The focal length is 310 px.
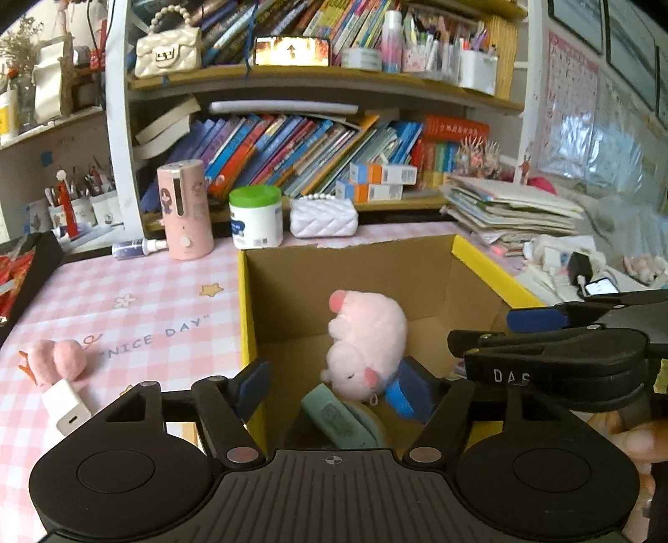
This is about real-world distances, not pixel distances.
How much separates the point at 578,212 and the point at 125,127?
0.958 meters

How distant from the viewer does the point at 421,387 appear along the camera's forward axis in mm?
108

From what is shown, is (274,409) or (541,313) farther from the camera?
(274,409)

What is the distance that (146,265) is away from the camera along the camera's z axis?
49.0 cm

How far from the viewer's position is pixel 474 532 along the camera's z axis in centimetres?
3.6

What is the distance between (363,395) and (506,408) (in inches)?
7.50

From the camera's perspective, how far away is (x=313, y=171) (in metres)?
0.666

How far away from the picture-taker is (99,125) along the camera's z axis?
0.586 meters

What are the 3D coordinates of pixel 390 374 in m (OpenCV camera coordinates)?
(0.047, 0.075, 0.263)

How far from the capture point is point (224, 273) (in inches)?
18.77

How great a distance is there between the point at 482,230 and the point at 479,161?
0.270 metres

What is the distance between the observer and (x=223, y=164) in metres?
0.594

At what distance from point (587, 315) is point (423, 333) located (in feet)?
0.733

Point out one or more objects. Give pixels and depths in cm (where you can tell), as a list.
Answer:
- cardboard box (355, 272): 32.5 cm
- white charger (67, 411)
- mint green case (338, 422): 21.5 cm
- pink checked tablecloth (138, 301): 40.2 cm
- pink pig plush (368, 338): 27.3 cm
- small pink plush (56, 359)

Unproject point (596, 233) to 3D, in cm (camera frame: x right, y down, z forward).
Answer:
(115.0, -24.1, 100.4)

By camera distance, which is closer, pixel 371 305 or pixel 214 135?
pixel 371 305

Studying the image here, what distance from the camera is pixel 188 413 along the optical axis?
0.281ft

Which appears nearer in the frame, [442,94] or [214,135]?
[214,135]
